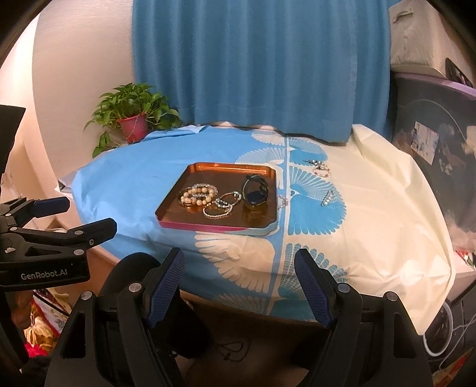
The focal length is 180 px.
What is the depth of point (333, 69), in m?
0.504
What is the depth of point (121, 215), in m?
0.375
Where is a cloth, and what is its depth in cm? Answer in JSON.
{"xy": [372, 214], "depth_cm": 37.2}
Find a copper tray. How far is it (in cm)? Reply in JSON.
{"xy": [172, 202], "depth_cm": 41.9}
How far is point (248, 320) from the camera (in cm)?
65.6
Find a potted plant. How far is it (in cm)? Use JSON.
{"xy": [134, 121], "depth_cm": 66.5}
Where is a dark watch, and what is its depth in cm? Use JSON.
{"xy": [256, 193], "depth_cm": 40.4}
